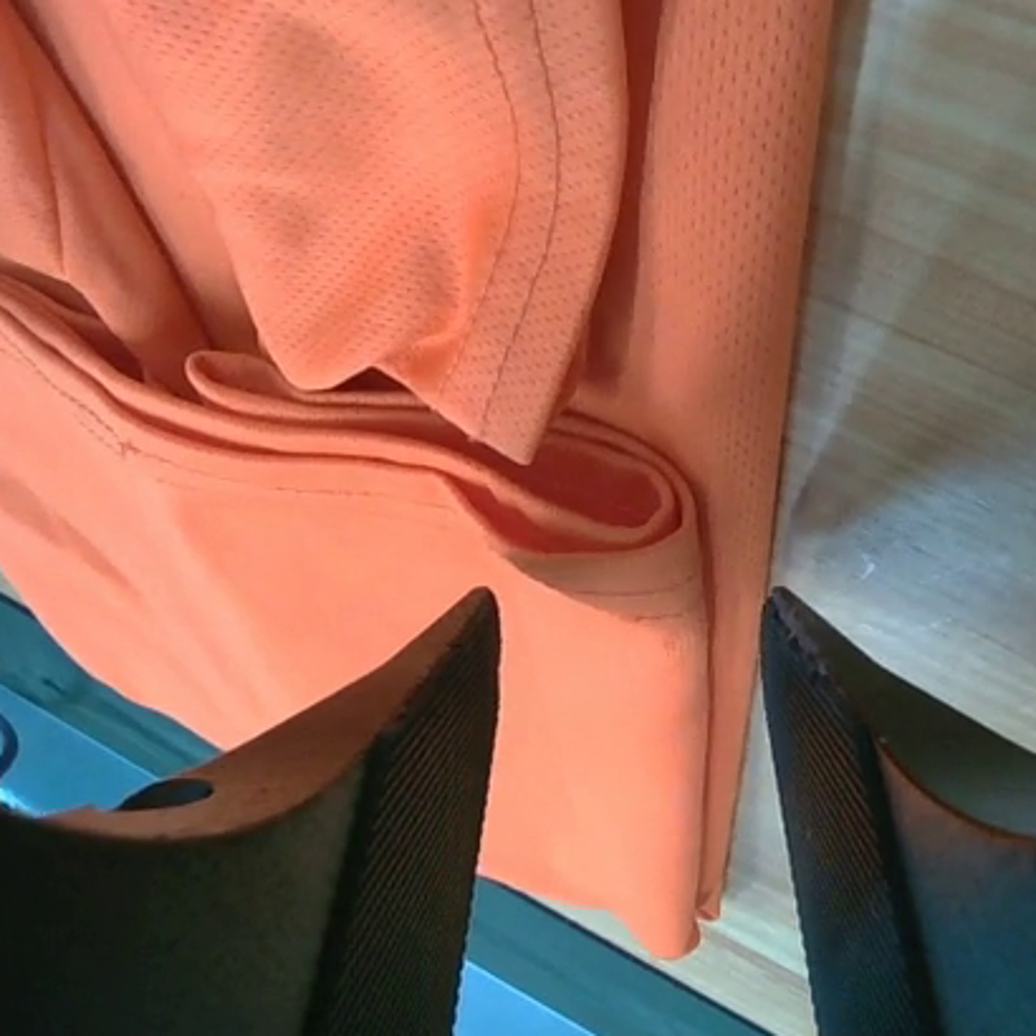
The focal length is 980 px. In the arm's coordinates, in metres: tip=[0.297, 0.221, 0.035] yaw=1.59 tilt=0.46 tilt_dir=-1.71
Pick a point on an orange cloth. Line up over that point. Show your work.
Orange cloth: at (322, 243)
Where the gripper would land: (631, 614)
Offset right in the picture ≈ -0.044 m
Offset up in the picture ≈ 0.052 m
Picture right, in the arm's axes = (cos(yaw), sin(yaw)) = (cos(1.59), sin(1.59)) = (-0.019, 1.000)
Picture up, in the arm's axes = (-sin(yaw), cos(yaw)) = (-1.000, -0.019)
Move = offset right × picture right + offset up × picture up = -0.044 × (-0.019, 1.000) + 0.052 × (-1.000, -0.019) = (-0.051, -0.045) m
Target = tip + move = (0.297, 0.221) + (-0.051, -0.045) = (0.246, 0.176) m
Distance to move = √((-0.051)² + (-0.045)²) = 0.068 m
Lined up already (within 0.02 m)? 0.068 ≥ 0.02, so no
